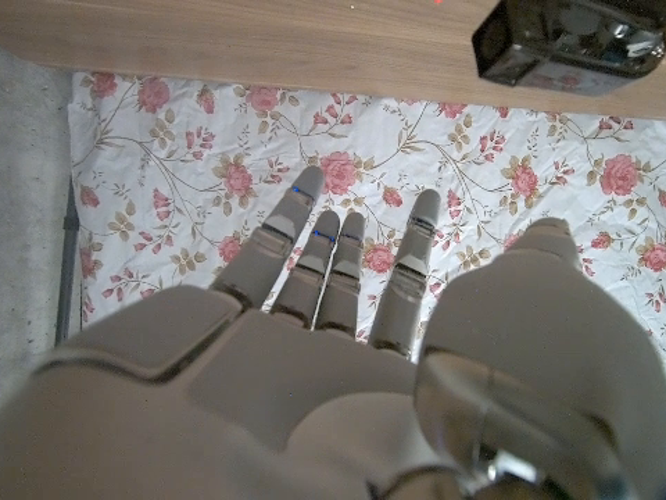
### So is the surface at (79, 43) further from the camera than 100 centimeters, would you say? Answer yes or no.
no

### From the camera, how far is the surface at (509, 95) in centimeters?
54.9

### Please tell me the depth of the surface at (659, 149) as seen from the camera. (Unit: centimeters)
58.2

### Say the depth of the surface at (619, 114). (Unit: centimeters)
57.5

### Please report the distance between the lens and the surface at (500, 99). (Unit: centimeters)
56.7

